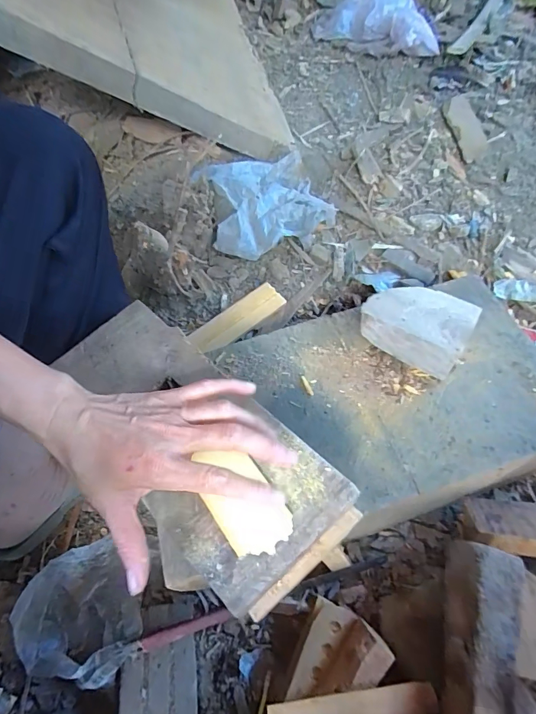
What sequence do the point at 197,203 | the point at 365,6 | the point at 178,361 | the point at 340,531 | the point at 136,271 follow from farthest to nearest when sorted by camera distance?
the point at 365,6 > the point at 136,271 > the point at 197,203 > the point at 178,361 > the point at 340,531

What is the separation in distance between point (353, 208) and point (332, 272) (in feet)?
0.500

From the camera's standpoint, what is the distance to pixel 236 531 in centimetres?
30.6

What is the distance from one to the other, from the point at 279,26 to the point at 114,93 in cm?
65.4

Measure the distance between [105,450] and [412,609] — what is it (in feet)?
1.198

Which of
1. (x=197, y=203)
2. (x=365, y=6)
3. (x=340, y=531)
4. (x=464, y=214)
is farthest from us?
(x=365, y=6)

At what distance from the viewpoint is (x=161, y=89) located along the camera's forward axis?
2.152ft

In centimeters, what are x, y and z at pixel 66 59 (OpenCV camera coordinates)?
(-29.5, -43.6, 57.6)

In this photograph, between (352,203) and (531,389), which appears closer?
(531,389)

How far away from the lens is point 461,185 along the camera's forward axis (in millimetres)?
793

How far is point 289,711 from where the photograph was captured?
369 mm

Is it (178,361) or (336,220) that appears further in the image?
(336,220)

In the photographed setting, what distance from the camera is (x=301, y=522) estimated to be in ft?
1.023

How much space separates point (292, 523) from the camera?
31.0 centimetres

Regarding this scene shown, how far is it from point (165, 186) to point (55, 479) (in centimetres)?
46.6

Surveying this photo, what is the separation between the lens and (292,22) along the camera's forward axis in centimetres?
105.2

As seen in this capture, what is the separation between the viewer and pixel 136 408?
11.74 inches

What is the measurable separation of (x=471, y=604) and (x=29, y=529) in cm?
47.0

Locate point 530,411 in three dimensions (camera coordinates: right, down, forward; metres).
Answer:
(0.274, 0.057, 0.442)

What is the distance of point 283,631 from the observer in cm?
45.6

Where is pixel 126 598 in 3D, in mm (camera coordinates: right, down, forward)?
(-156, 265, 443)

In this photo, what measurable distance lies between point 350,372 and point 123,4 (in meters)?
0.739
